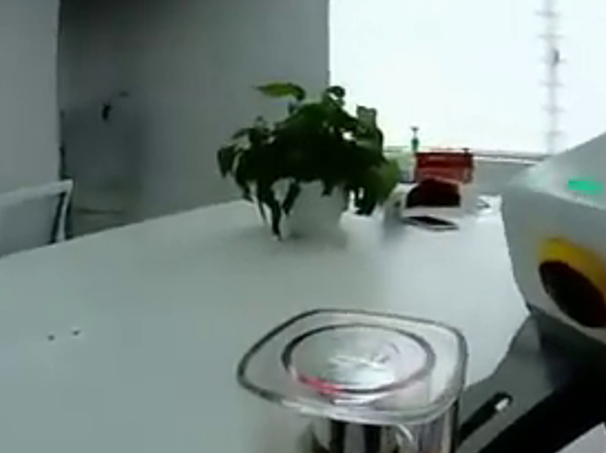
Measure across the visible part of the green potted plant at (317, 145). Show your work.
True span ≈ 34.2 cm
Endpoints: (228, 176), (377, 125)
Span in the image = √((377 - 228)² + (176 - 125)²) = 157 px
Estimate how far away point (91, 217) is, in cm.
322.5
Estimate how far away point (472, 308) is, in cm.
57.7
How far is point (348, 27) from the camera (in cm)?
231.3
